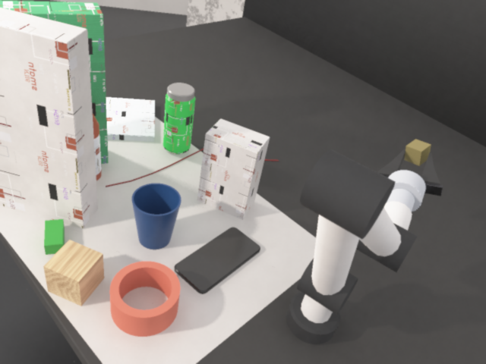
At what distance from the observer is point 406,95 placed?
1.368 m

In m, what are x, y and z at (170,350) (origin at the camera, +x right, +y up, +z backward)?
(-0.103, -0.240, -0.641)

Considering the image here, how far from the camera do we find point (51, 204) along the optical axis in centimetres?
76.8

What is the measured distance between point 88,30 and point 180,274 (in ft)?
1.417

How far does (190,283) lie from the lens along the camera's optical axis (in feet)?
2.387

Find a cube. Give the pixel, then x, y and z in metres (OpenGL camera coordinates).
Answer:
(417, 152), at (0.315, 0.054, -0.815)

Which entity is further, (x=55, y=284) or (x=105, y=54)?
(x=105, y=54)

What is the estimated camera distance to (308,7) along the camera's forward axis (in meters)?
1.516

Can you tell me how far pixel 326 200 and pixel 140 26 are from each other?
307.3 centimetres

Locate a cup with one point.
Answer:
[156, 203]

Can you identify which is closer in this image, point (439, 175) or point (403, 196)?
point (403, 196)

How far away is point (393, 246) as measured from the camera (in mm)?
594

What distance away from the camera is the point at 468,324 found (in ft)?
2.501

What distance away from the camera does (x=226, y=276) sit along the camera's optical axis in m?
0.753

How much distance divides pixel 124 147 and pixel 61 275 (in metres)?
0.403

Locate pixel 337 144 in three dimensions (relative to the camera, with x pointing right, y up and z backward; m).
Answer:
(0.239, 0.095, -1.138)

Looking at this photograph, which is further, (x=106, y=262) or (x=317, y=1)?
(x=317, y=1)

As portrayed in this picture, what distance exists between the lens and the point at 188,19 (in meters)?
2.629

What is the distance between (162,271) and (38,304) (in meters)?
0.898
